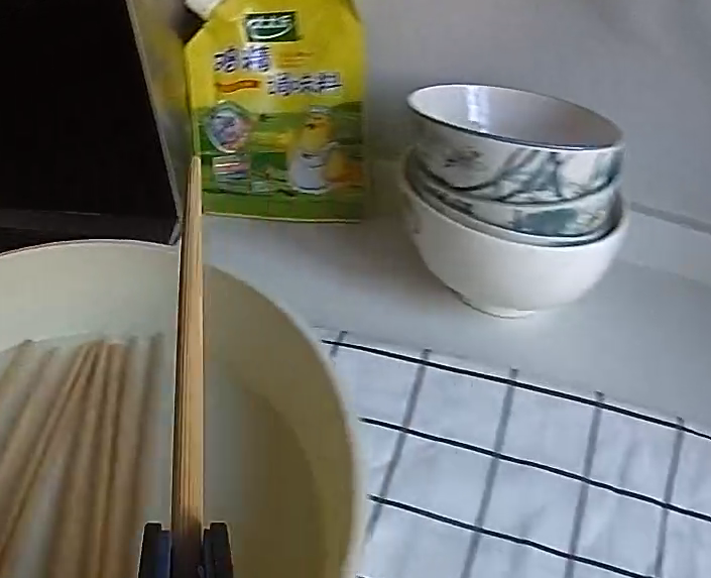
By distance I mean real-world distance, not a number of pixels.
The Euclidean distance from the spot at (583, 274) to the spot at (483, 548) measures 0.151 m.
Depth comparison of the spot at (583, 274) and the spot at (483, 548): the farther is the spot at (583, 274).
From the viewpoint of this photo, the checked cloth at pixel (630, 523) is 0.261 m away.
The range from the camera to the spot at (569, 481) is 0.274 m.
